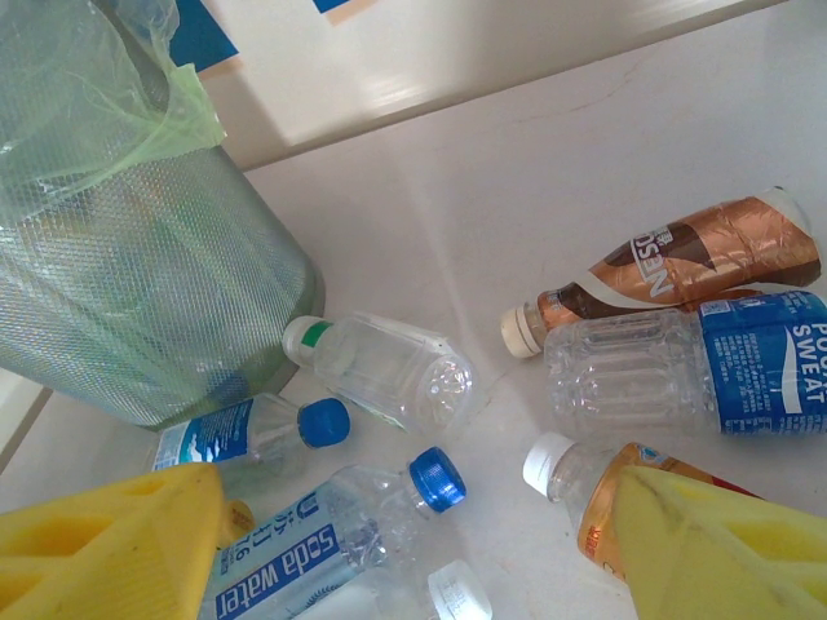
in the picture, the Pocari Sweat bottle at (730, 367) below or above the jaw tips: above
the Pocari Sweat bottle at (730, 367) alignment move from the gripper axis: right by 134 mm, then down by 46 mm
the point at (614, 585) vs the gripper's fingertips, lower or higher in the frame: lower
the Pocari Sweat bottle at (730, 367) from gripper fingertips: 181 mm
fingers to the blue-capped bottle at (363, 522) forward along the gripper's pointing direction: 115 mm
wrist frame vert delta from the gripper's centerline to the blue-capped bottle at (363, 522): down by 143 mm
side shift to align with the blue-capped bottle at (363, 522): left by 27 mm
